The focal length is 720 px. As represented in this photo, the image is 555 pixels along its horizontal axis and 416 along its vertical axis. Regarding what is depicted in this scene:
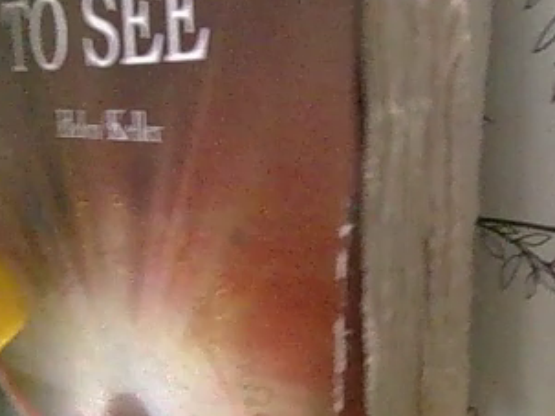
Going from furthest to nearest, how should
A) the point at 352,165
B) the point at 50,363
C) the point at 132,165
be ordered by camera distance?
the point at 50,363
the point at 132,165
the point at 352,165

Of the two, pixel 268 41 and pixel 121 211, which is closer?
pixel 268 41

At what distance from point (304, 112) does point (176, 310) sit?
1.72 inches

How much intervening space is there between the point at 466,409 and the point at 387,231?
0.095 ft

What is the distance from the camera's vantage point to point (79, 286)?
0.456 feet

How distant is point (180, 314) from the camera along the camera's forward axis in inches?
4.54

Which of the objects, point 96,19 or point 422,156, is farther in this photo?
point 96,19

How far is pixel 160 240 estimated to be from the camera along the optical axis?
0.117 meters

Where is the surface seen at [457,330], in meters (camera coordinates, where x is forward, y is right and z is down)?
(0.089, 0.023, 0.016)

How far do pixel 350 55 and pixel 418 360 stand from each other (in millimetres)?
38

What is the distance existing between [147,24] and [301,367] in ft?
0.185

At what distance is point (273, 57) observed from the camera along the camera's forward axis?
9.2 cm

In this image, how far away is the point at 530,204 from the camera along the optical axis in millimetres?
86

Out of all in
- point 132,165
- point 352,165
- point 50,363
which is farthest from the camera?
point 50,363

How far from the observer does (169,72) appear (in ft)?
0.360

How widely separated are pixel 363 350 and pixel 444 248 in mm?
16

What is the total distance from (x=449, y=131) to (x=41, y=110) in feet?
0.281

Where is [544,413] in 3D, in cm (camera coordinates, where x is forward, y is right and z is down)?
(8.8, 3.4, 2.7)

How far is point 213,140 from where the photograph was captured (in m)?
0.103

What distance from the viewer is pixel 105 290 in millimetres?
132

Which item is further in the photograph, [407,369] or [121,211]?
[121,211]

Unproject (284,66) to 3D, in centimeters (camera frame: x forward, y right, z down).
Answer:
(9.0, 0.1, -1.7)

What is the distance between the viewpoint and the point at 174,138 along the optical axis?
0.362 feet
